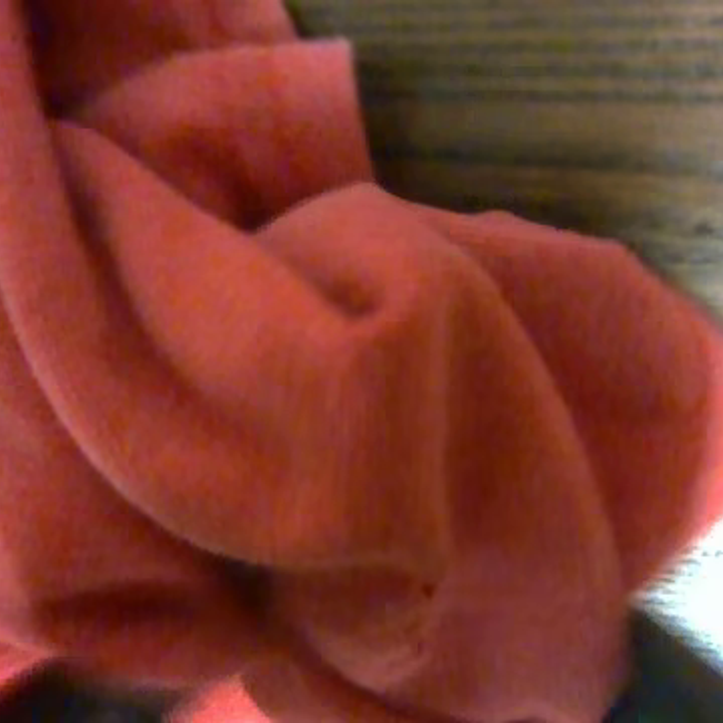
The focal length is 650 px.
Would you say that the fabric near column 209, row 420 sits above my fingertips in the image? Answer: Yes.
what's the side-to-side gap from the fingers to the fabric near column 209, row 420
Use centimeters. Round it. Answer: Left 2 cm.
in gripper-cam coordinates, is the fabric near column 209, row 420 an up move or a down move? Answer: Up.
